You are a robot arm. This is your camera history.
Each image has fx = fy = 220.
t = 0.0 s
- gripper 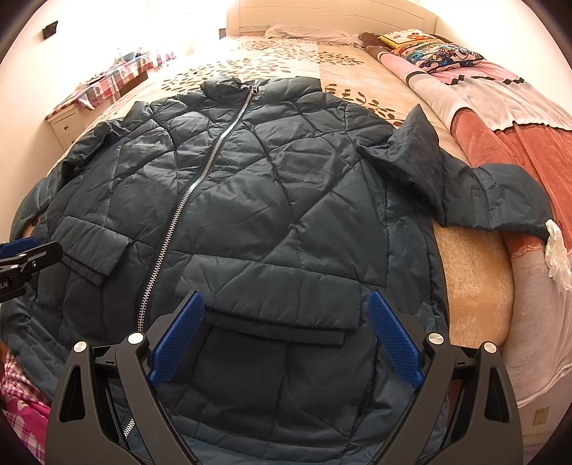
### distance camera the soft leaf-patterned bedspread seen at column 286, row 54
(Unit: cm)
70 centimeters

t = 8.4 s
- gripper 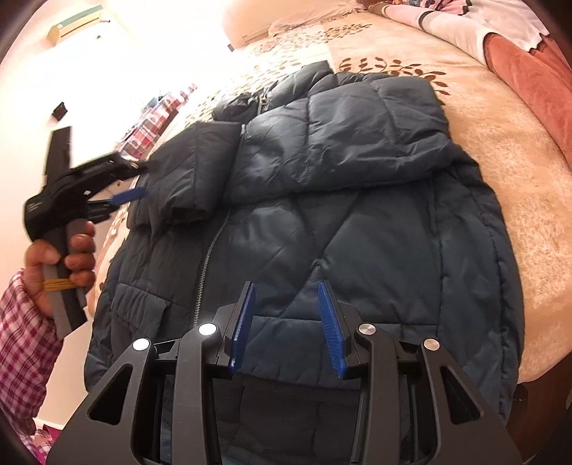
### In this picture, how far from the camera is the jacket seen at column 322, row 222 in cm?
18 centimeters

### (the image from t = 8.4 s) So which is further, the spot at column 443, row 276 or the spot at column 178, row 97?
the spot at column 178, row 97

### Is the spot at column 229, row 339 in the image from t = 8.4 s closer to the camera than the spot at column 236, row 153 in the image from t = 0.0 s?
yes

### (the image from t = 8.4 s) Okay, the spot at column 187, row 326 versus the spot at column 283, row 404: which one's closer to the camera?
the spot at column 283, row 404

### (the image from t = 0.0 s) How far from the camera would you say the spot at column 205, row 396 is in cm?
14 centimeters

